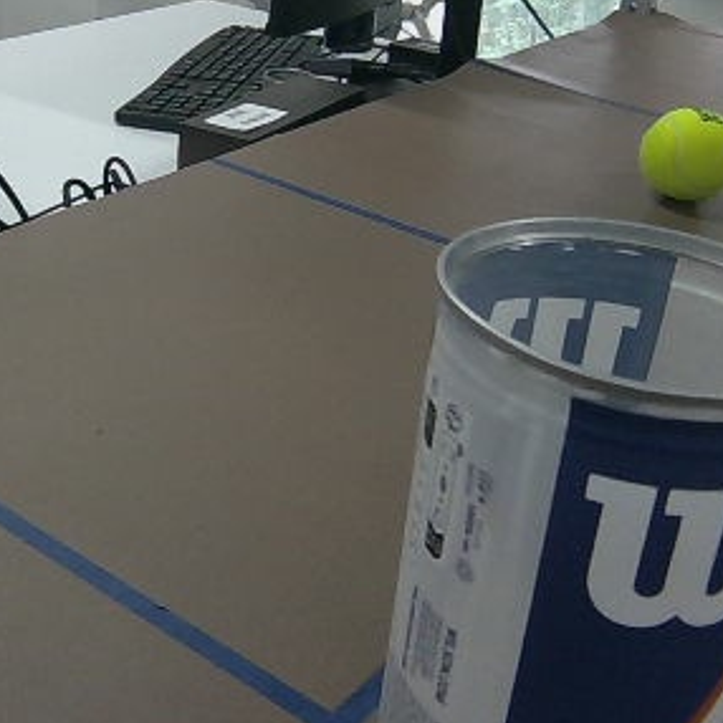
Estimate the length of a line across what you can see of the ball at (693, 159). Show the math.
Physical span ≈ 6.7 cm
Edge pixels: (670, 111), (711, 195)
Apparent span = sqrt((711 - 670)^2 + (195 - 111)^2) = 93 px
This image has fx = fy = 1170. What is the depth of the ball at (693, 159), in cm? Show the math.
Distance = focal length * physical span / apparent span = 1170 * 6.7 / 93 = 84.3 cm
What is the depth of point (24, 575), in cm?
46.4
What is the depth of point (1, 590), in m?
0.454
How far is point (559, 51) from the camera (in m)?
1.237
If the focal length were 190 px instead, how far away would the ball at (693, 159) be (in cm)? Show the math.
Distance = focal length * physical span / apparent span = 190 * 6.7 / 93 = 13.7 cm
